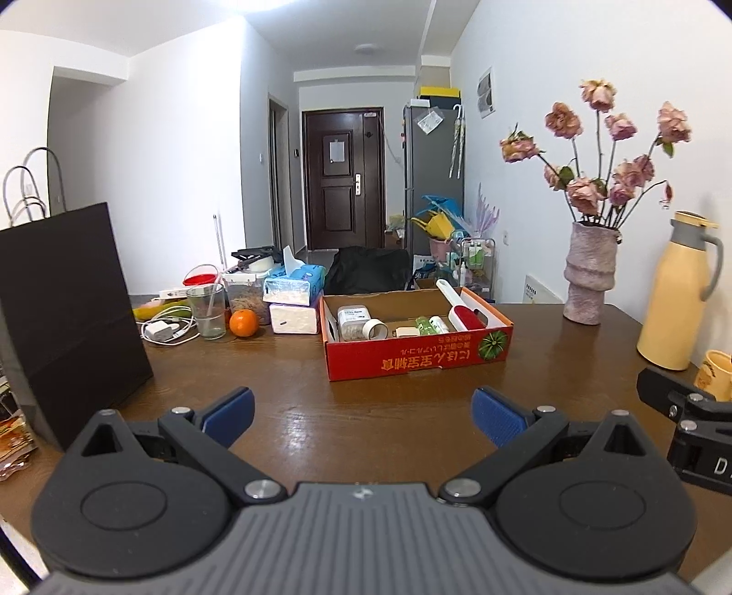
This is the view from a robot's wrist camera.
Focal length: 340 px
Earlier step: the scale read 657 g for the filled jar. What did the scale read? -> The scale read 657 g.
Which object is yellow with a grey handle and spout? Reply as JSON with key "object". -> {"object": "jug"}
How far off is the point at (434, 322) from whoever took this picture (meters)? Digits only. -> 0.70
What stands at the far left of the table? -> A black paper bag
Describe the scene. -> A gripper with blue pads reaches over a brown table in a white-walled home. On the table are an open box of small items, a black bag, a tissue pack, an orange, a vase of pink flowers and a yellow jug. A dark door and a tall grey fridge are in the background.
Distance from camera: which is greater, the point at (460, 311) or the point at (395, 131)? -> point at (395, 131)
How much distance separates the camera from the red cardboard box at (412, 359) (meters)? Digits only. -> 0.55
